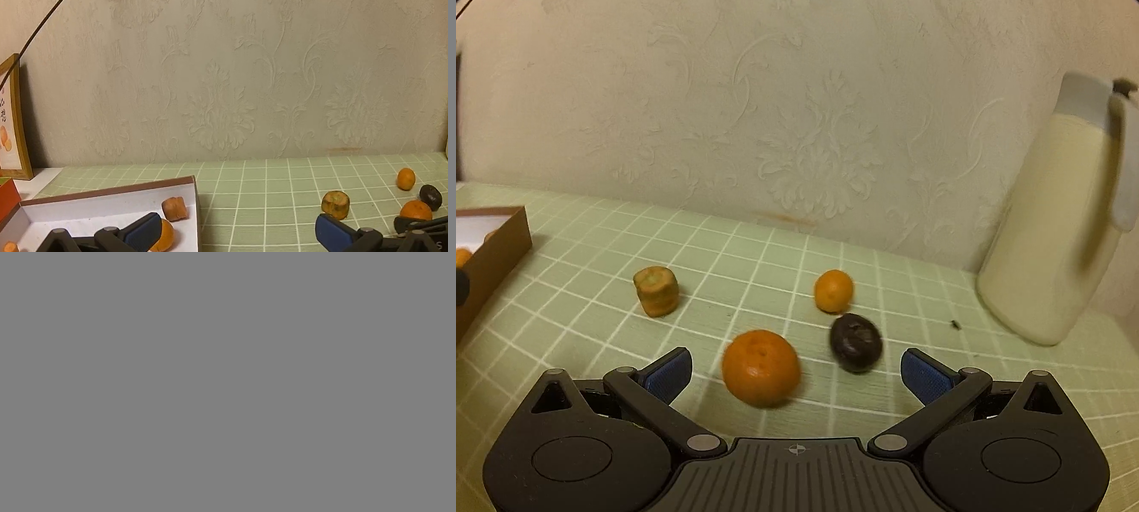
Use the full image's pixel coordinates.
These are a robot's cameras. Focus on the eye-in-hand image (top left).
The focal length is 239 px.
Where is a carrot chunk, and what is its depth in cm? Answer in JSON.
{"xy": [174, 209], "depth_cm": 28.6}
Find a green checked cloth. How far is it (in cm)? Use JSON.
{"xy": [262, 185], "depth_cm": 36.2}
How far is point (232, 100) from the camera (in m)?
0.429
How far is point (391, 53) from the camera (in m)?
0.354
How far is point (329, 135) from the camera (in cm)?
43.8
